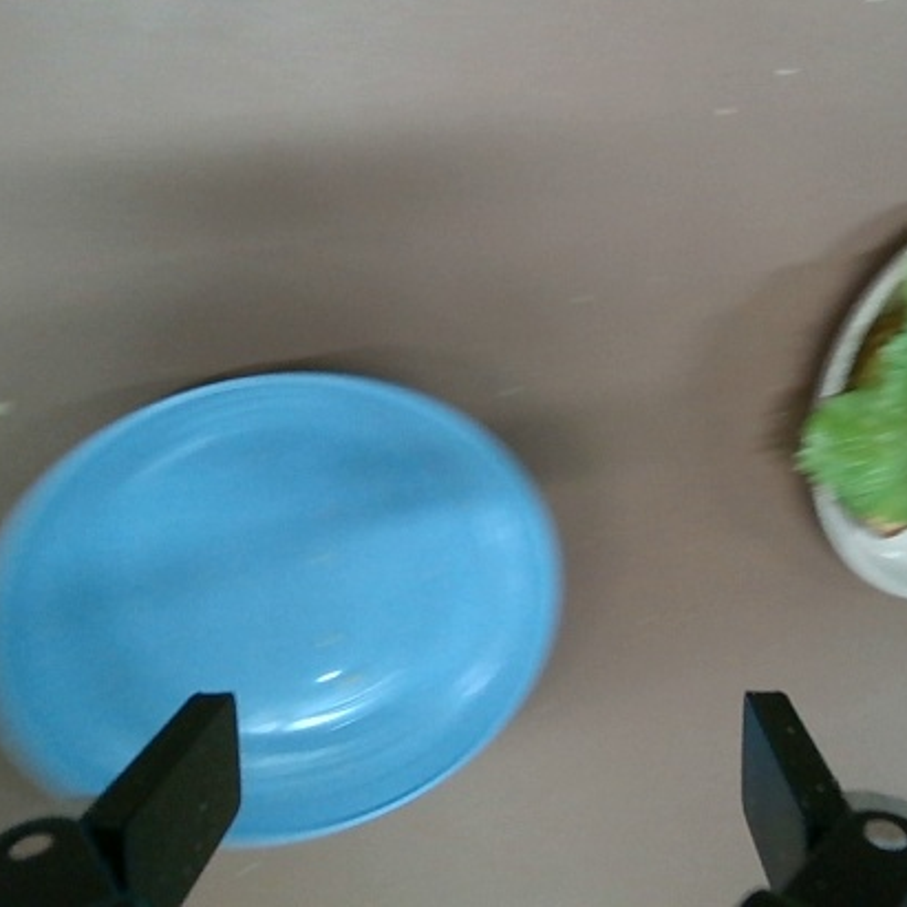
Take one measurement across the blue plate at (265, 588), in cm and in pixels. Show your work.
Real size ~ 20.5 cm
Edge pixels: (4, 523), (535, 682)
Size in the image = sqrt((535 - 4)**2 + (682 - 523)**2) = 554 px
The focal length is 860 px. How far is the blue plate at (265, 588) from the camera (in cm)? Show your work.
Distance = focal length * real size / size in the image = 860 * 20.5 / 554 = 31.8 cm
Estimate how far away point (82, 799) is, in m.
0.34
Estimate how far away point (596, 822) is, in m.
0.43
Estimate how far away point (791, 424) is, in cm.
38.8
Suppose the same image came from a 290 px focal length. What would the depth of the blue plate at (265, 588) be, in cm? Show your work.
Distance = focal length * real size / size in the image = 290 * 20.5 / 554 = 10.7 cm
